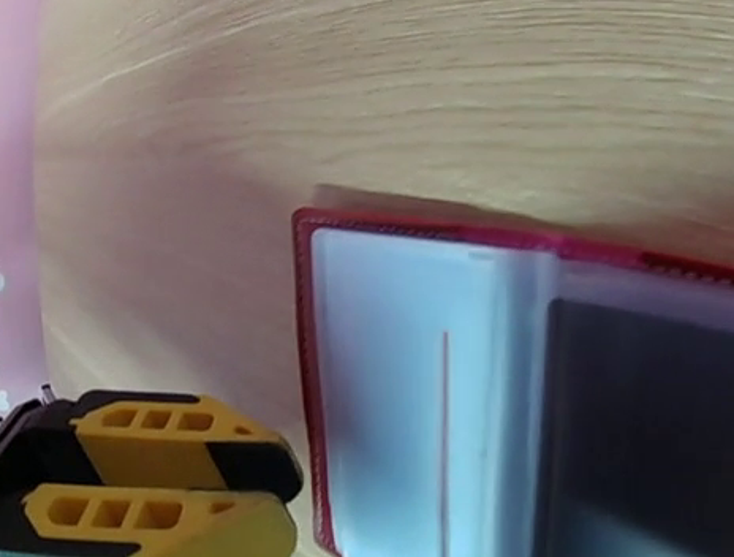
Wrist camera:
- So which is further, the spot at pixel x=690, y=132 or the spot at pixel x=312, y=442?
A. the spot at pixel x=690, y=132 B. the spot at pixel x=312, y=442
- B
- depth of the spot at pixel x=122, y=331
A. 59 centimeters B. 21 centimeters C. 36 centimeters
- C
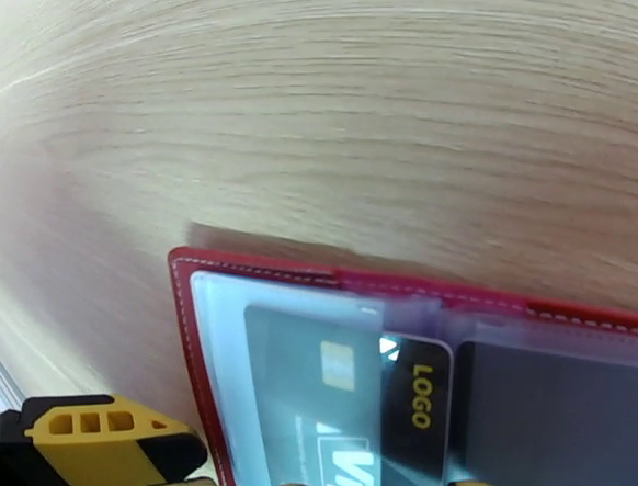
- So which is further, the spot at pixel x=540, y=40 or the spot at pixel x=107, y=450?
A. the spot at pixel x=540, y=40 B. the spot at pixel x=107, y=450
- B
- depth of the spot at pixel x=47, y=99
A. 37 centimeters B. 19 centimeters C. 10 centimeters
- B
